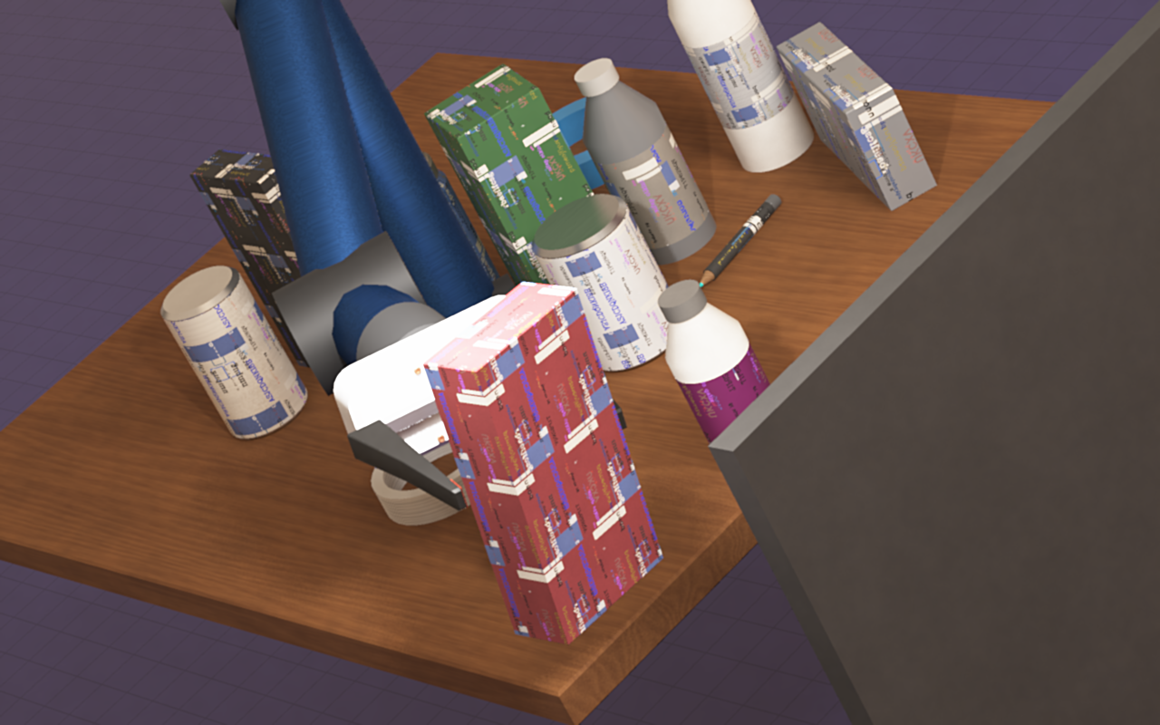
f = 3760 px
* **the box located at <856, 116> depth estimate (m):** 2.67
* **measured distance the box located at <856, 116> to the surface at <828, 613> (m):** 0.68
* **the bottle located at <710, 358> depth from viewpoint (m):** 2.46
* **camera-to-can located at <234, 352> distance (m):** 2.81
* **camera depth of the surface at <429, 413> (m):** 2.11
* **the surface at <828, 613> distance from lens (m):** 2.07
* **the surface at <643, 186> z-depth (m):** 2.76
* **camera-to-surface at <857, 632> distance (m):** 2.08
